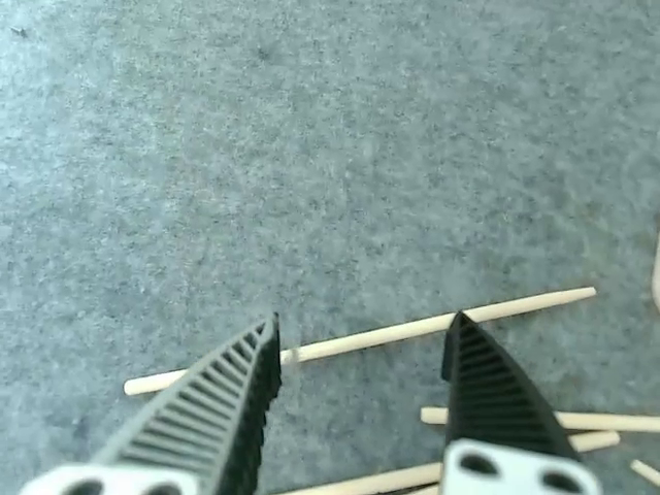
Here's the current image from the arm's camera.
**Question:** What is the depth value of the spot at (171, 110) (centimetres)? Tell me briefly.
**Answer:** About 21 centimeters from the camera.

**Question:** Who is nearer to the camera, the spot at (122, 480) or the spot at (268, 256)? Tell me briefly.
**Answer:** The spot at (122, 480) is in front.

**Question:** I need to know if the spot at (590, 325) is closer than 9 centimeters to the camera.
**Answer:** No.

**Question:** Compare the depth of the spot at (296, 326) and the spot at (259, 91); which is closer to the camera? Tell me briefly.
**Answer:** Closer: the spot at (296, 326)

**Question:** Need depth of the spot at (159, 203) from the camera. In centimetres, please. Tell me briefly.
**Answer:** About 20 centimeters from the camera.

**Question:** How far from the spot at (590, 325) is the spot at (171, 110) (centimetres)? Tell me briefly.
**Answer:** It comes to 20 centimeters.

